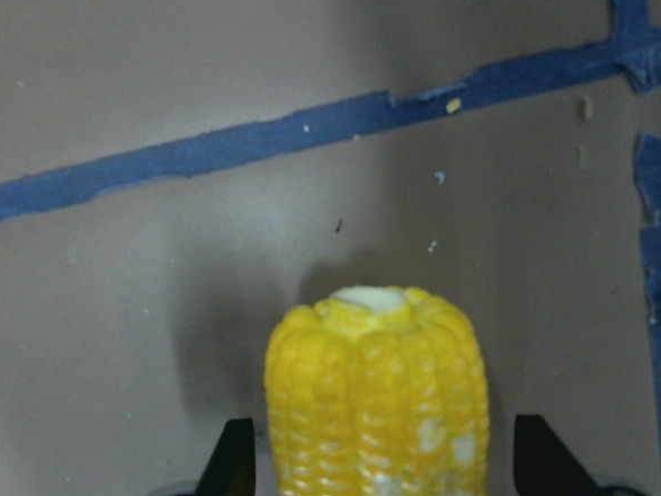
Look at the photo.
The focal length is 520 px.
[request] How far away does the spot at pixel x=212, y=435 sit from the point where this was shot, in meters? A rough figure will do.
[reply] Somewhere near 0.15 m.
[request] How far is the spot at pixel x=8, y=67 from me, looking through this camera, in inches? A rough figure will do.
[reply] Depth: 5 in.
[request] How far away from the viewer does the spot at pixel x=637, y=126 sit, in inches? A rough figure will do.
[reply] About 5 in.
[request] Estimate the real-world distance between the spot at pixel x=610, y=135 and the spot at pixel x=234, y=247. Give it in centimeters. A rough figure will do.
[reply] approx 10 cm
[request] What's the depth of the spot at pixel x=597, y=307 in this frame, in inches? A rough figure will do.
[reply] It's 5 in away.
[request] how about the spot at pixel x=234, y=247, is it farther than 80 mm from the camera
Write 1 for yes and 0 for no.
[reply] 1
